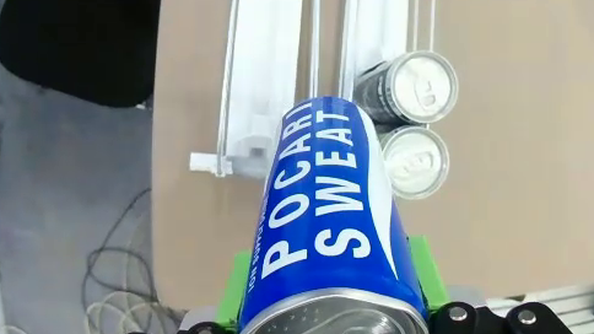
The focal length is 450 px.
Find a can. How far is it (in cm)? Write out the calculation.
Position in the image: (412, 87)
Edges: (405, 55), (408, 123)
Size in pixels = √((408 - 405)² + (123 - 55)²) = 68 px
Real size ≈ 5.1 cm
Depth = focal length · real size / size in pixels = 450 · 5.1 / 68 = 33.8 cm
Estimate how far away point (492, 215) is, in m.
0.49
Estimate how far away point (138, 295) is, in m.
1.29
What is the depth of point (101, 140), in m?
1.29
